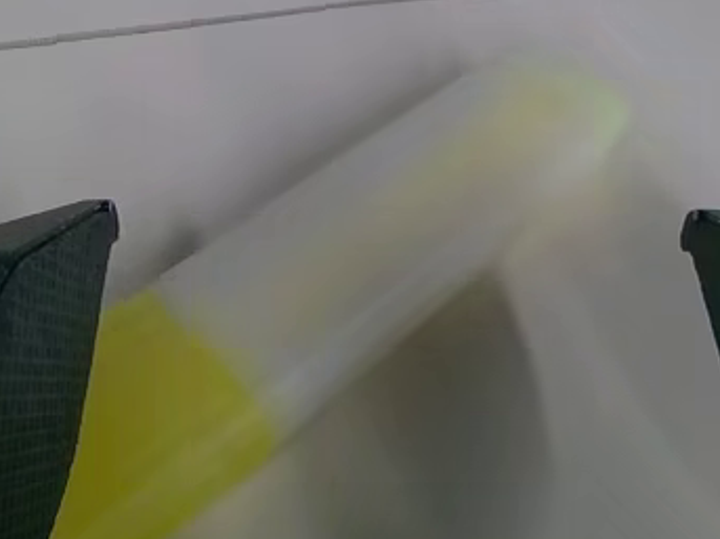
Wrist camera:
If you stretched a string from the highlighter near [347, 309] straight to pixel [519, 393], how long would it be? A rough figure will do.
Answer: 3 centimeters
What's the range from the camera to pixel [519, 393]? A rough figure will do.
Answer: 14 centimeters
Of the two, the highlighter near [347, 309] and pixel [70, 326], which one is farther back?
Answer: the highlighter near [347, 309]
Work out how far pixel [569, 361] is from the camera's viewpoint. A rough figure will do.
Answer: 14 centimeters
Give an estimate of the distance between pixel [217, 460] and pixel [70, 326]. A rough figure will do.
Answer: 3 centimeters
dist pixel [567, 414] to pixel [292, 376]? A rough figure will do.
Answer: 5 centimeters
